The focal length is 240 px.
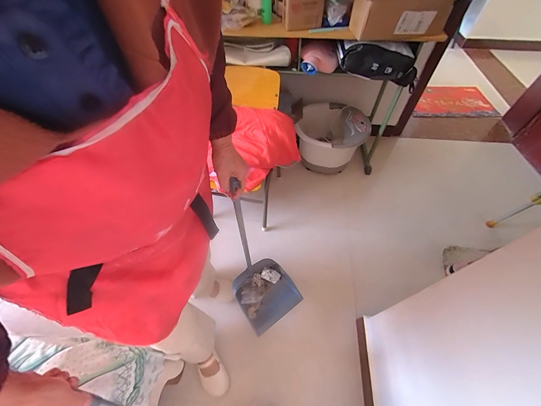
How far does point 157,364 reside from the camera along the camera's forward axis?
0.69m

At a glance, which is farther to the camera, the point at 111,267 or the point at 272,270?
the point at 272,270

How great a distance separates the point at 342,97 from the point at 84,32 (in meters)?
1.62

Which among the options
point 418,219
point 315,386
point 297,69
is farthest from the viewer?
point 418,219

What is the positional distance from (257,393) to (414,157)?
1.74 meters

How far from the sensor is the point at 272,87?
42.40 inches

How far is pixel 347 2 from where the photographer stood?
86.4 cm

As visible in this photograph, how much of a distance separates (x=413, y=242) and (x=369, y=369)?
90.3 cm

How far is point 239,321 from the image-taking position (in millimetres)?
1042

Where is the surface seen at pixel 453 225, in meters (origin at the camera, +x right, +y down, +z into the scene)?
(1.072, 0.131, 1.392)

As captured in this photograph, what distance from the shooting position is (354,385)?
930mm

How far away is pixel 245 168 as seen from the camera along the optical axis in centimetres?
53.0

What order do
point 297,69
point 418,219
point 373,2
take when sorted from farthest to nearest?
1. point 418,219
2. point 297,69
3. point 373,2

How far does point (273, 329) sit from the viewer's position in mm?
1047

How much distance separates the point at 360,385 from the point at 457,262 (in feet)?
2.44

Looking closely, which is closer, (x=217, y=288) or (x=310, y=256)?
(x=217, y=288)

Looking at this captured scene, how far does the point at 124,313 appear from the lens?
45.9 centimetres

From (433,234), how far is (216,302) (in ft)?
4.22

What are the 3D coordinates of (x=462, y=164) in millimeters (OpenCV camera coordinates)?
(1344, -271, 1656)

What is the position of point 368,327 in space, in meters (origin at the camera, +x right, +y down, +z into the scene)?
(0.379, 0.482, 0.923)

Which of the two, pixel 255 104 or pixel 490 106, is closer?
pixel 255 104

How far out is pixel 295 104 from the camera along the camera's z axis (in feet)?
4.52

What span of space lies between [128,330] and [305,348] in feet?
2.50
